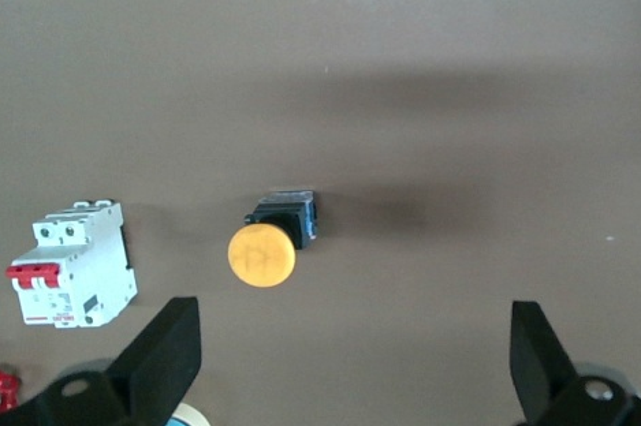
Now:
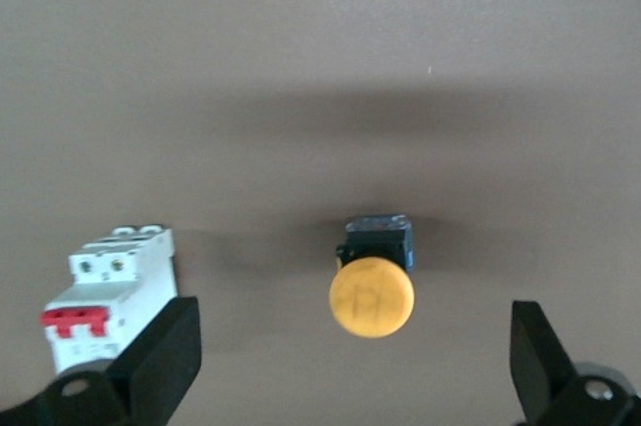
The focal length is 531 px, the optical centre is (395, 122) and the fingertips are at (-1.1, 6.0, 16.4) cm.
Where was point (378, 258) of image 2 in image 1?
[266, 224]
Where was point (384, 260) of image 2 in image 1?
[271, 226]
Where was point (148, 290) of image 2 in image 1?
[97, 252]
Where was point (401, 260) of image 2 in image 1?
[294, 226]
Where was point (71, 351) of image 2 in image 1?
[32, 299]
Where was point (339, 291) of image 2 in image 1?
[234, 250]
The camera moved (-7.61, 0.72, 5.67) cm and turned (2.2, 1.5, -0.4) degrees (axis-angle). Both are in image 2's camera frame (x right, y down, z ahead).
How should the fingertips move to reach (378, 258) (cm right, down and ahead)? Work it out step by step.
In image 1: (266, 224)
Lens distortion: small
Corrected for the turn = (266, 224) rotated by (-2.2, -1.5, 0.4) degrees = (249, 245)
Shift in x = 249 - 378 = -129 px
Pixels from centre = 249 - 395 = -146 px
Depth = (focal length * move right - pixels from centre * move ahead) / shift = (531 * (-7.61) - (-146) * 5.67) / (-129) = (-4040.91 - (-827.82)) / (-129) = -3213.09 / (-129) = 24.9 cm
Right of the camera = (x - centre x) * depth / focal length = (378 - 395) * 24.9 / 531 = -0.8 cm
Down from the camera = (y - centre y) * depth / focal length = (258 - 122) * 24.9 / 531 = 6.4 cm
From the fingertips = (right, down, depth) - fingertips = (-0.8, 6.4, 24.9) - (-1.1, 6.0, 16.4) = (0.3, 0.4, 8.5) cm
Would closing now pinch that exact spot? no
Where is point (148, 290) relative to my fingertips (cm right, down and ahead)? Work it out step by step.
In image 1: (97, 252)
Lens distortion: small
Corrected for the turn = (97, 252) rotated by (-2.2, -1.5, 0.4) degrees = (74, 274)
Shift in x = 74 - 148 = -74 px
Pixels from centre = 74 - 395 = -321 px
Depth = (focal length * move right - pixels from centre * move ahead) / shift = (531 * (-7.61) - (-321) * 5.67) / (-74) = (-4040.91 - (-1820.07)) / (-74) = -2220.84 / (-74) = 30.0 cm
Right of the camera ~ -14.1 cm
Down from the camera ~ 9.6 cm
From the fingertips = (right, down, depth) - fingertips = (-14.1, 9.6, 30.0) - (-1.1, 6.0, 16.4) = (-13.0, 3.6, 13.6) cm
Would closing now pinch that exact spot? no
